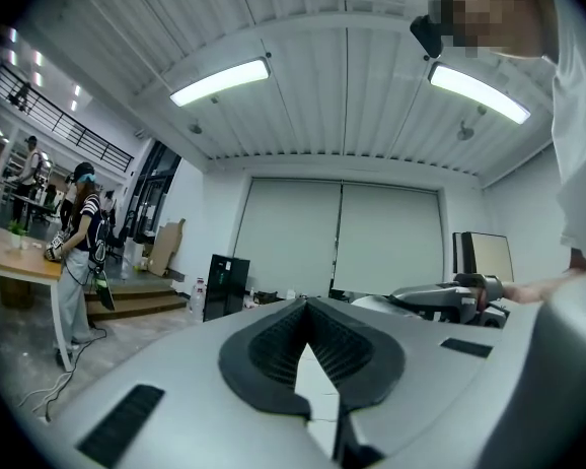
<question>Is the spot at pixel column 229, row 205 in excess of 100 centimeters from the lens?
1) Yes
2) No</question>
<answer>1</answer>
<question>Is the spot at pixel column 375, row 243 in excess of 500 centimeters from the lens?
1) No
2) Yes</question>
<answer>1</answer>
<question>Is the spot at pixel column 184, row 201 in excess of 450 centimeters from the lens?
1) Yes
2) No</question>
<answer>2</answer>
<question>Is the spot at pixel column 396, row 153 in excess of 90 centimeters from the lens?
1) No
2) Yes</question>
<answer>2</answer>
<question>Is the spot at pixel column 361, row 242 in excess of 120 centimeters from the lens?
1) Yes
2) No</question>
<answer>1</answer>
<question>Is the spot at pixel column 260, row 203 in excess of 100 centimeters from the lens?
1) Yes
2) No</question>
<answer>1</answer>
